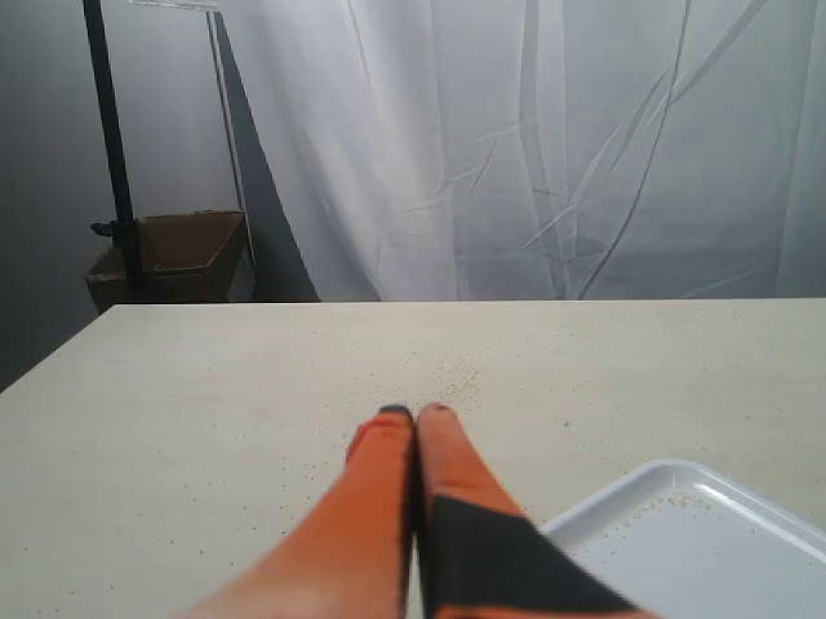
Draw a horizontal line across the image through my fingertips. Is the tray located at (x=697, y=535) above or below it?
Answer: Below.
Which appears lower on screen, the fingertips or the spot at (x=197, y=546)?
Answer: The spot at (x=197, y=546).
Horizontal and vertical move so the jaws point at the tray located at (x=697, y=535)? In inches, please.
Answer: 6.8 inches to the right / 8.2 inches down.
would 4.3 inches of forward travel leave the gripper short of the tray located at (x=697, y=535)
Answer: Yes.
